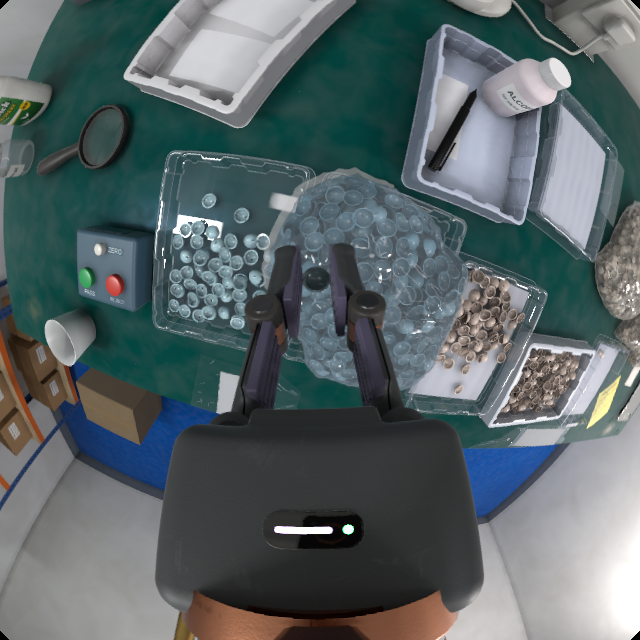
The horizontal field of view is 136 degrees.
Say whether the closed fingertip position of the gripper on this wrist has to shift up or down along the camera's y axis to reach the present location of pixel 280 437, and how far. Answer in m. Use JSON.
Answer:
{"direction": "down", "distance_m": 0.046}

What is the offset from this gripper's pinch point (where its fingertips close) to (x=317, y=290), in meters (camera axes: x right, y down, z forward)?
(0.001, 0.004, 0.014)

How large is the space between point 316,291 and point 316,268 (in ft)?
0.045

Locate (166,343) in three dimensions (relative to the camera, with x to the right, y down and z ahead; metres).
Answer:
(-0.201, 0.031, 0.312)

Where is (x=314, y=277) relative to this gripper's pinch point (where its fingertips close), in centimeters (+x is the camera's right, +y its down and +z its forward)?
(-0.1, -0.4, 1.9)

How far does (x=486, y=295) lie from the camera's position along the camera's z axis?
272mm

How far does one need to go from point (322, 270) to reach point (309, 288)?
0.51 inches

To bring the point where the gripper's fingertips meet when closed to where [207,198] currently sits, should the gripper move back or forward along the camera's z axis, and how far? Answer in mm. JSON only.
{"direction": "forward", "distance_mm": 103}

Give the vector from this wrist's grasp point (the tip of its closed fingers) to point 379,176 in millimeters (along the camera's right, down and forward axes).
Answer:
(61, -122, 102)

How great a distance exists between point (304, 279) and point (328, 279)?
1.4cm

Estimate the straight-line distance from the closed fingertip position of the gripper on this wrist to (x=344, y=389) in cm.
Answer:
23.6

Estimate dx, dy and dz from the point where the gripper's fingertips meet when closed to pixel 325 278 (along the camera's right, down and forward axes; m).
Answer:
(0.005, -0.003, 0.017)

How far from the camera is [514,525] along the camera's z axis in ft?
5.680

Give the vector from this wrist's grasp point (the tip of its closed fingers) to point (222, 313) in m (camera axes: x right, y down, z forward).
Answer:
(-0.106, 0.013, 0.151)

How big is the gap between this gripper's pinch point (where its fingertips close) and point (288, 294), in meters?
0.030

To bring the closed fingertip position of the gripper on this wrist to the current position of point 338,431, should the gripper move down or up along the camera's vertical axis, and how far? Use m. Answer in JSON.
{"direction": "down", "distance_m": 0.045}

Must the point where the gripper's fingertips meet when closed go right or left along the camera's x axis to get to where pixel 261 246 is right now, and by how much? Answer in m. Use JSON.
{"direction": "left", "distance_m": 0.057}

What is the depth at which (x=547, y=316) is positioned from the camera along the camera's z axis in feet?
0.983

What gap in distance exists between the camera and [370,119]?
0.211 meters

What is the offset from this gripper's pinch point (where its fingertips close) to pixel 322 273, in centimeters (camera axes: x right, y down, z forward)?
(0.4, -0.6, 1.7)
